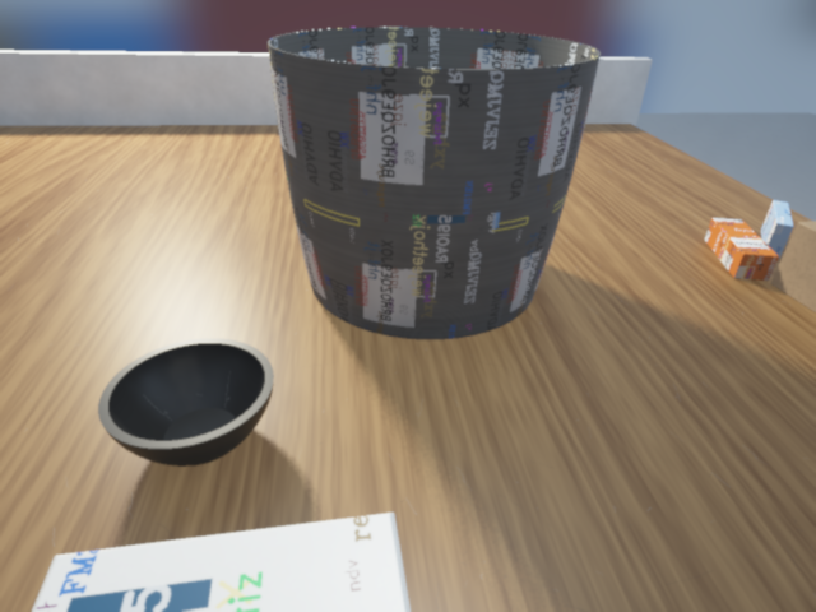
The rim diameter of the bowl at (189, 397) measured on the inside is 8 cm.
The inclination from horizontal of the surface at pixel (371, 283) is 83°.
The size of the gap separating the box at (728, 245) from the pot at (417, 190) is 18 cm.
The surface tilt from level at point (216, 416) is 0°.
